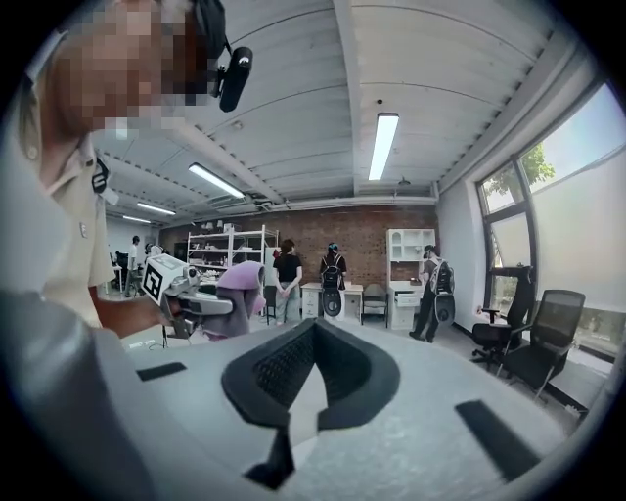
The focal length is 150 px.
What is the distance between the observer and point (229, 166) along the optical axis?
209.9cm

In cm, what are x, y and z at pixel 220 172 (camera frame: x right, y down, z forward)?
(-189.0, -151.0, 250.3)

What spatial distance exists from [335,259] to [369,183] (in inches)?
74.96

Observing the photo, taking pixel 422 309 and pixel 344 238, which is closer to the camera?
pixel 422 309

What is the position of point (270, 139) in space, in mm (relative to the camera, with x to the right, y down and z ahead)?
(-625, -1555, 1799)

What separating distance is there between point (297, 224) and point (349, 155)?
7.103 ft

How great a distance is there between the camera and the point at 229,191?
255.9 cm

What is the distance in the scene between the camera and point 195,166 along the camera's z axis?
163.3 centimetres

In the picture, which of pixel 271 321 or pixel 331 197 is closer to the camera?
pixel 271 321

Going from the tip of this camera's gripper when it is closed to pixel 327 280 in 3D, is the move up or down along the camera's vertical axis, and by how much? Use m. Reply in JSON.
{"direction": "down", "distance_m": 0.519}

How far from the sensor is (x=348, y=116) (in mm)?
1411

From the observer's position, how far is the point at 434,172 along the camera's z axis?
2.249 meters

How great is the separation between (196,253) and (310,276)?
3.863 metres

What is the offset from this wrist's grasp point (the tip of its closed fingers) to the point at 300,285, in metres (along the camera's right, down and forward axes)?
(-0.322, 0.913, 3.528)

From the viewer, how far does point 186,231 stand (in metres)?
4.648

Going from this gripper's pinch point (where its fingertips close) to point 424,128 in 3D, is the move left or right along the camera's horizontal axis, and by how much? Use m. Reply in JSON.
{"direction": "right", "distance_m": 1.467}

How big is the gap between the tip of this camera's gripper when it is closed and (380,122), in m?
1.727

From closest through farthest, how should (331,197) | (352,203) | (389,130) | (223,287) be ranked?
(223,287) → (389,130) → (352,203) → (331,197)

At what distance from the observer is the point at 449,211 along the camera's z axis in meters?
2.431

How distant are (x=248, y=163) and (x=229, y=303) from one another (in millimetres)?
2862

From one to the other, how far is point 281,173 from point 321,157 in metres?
0.935

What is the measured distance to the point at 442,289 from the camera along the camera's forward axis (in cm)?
167.4

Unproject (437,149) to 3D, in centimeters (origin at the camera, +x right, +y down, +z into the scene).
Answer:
(193.7, -153.2, 163.0)

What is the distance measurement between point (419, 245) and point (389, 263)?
77.6cm

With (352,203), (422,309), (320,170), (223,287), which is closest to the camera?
(223,287)

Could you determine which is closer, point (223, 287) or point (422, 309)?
point (223, 287)

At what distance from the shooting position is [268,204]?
3.640 meters
